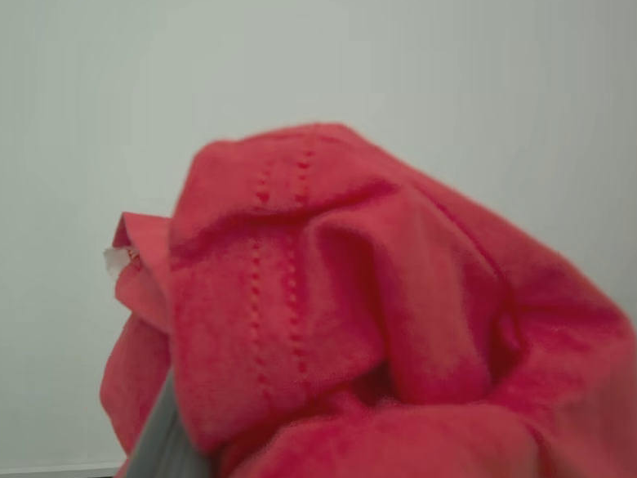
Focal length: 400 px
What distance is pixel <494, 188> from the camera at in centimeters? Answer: 70.2
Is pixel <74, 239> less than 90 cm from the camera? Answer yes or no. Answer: yes
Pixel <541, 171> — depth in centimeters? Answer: 70.4
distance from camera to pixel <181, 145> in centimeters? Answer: 62.6
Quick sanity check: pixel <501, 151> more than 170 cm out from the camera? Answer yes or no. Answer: no
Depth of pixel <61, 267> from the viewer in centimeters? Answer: 63.6
